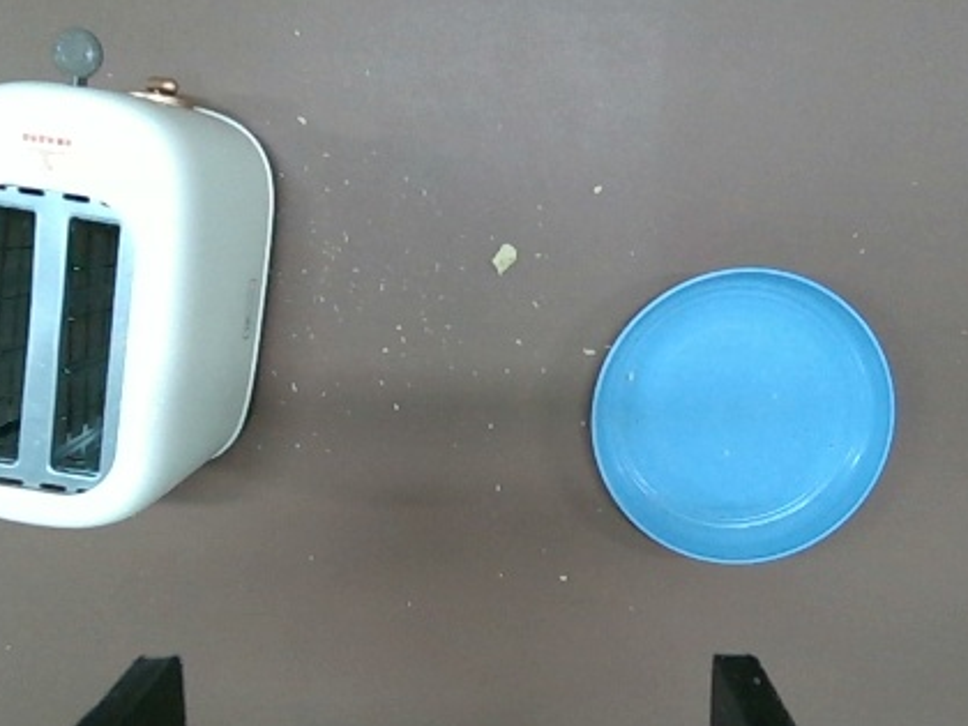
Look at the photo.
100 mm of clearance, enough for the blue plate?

No.

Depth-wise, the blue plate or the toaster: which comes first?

The toaster.

